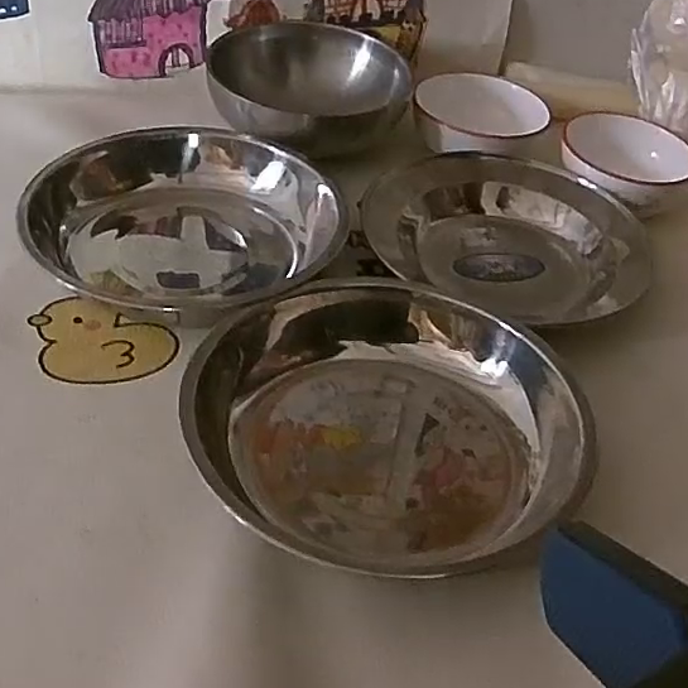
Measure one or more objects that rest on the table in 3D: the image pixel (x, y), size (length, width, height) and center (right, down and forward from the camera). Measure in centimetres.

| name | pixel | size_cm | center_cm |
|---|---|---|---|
| deep stainless steel bowl | [379, 428] | [16.4, 13.7, 2.4] | [1.8, 3.4, 39.7] |

